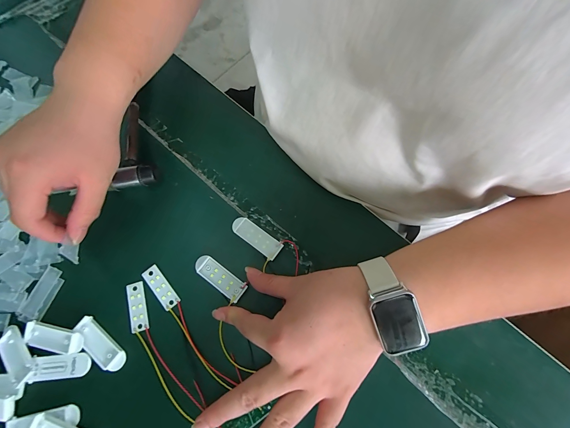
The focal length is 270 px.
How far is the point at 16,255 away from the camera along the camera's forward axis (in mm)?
282

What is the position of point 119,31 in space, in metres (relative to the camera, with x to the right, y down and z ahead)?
(-0.151, -0.166, 0.250)

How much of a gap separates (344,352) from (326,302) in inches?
1.45

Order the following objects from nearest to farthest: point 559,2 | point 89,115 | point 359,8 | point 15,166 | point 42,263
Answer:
1. point 559,2
2. point 359,8
3. point 15,166
4. point 89,115
5. point 42,263

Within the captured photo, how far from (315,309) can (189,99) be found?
0.986 ft

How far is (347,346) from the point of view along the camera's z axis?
0.20 meters

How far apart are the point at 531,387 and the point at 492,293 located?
0.449ft

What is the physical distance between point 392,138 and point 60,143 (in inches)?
10.35

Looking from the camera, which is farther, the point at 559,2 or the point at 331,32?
the point at 331,32

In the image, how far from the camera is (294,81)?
0.825ft

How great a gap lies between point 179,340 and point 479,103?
29.5cm

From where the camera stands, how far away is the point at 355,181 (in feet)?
0.88

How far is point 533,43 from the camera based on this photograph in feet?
0.40

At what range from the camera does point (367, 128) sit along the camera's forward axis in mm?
228

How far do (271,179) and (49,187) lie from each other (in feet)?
0.63

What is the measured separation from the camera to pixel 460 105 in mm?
158

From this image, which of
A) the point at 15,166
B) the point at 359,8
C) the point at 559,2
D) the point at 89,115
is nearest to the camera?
the point at 559,2

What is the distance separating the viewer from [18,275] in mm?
275

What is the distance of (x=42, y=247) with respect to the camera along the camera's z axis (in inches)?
11.19

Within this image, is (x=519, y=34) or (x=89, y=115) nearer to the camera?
(x=519, y=34)

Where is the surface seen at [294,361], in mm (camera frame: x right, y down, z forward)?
(7, 107, 198)

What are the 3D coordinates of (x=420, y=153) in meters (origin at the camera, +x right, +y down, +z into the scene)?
(0.104, -0.047, 0.211)

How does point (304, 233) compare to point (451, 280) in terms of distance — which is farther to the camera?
point (304, 233)
